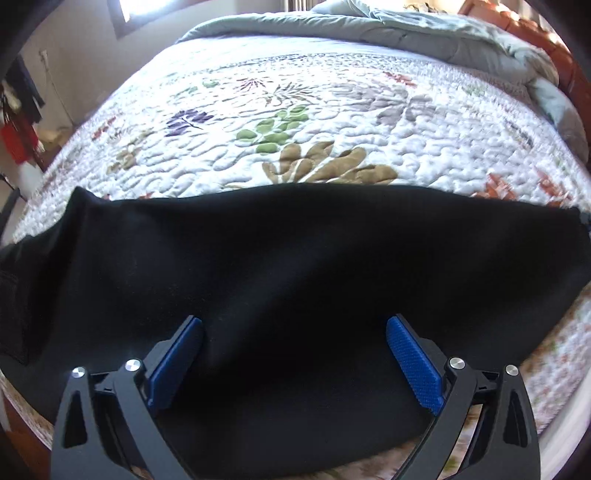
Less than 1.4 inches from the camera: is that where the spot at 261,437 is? no
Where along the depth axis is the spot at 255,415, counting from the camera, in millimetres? 88 millimetres
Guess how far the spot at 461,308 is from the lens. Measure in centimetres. 10.7 centimetres
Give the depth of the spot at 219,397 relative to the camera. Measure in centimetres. 9.2 centimetres
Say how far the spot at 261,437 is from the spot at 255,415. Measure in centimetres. 1.2 centimetres
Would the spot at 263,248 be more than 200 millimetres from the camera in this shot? no
